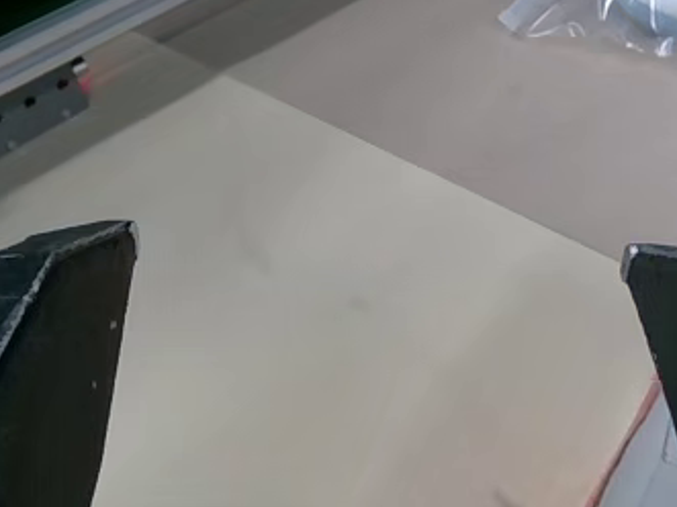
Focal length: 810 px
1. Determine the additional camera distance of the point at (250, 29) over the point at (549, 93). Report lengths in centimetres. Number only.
7.3
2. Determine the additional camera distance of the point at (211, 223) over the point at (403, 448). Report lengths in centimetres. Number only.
8.6
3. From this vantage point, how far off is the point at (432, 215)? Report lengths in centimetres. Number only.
32.7
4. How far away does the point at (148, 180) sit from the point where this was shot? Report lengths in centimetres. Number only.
36.8
